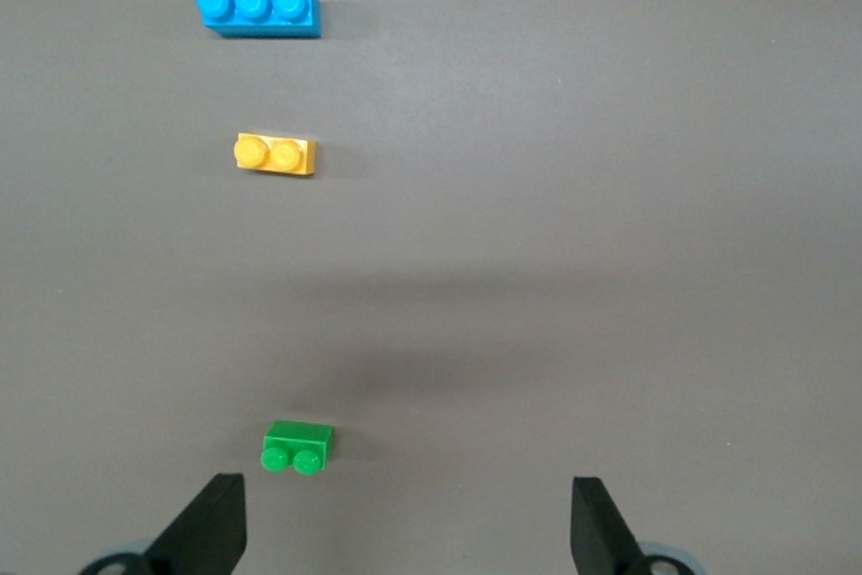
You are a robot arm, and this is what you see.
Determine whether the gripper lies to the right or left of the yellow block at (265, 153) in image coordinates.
right
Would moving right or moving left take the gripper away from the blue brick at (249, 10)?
right
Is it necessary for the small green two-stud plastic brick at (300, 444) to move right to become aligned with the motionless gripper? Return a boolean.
true
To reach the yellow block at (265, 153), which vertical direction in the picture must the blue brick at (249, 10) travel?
down
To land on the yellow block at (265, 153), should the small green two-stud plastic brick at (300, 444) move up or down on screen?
up
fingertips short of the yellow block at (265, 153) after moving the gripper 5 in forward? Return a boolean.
true
